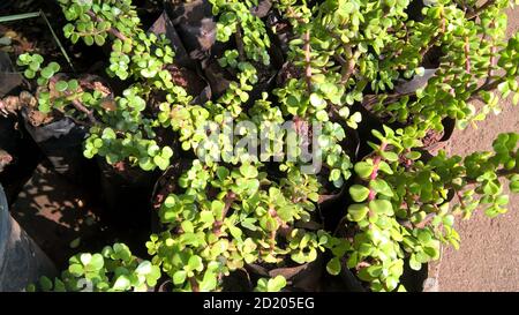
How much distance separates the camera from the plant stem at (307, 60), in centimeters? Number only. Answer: 84.2
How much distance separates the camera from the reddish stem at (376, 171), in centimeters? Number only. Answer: 75.7
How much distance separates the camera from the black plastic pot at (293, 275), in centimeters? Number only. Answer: 90.4
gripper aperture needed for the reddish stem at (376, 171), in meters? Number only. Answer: 0.006
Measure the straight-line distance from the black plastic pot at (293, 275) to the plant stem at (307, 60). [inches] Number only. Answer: 10.0
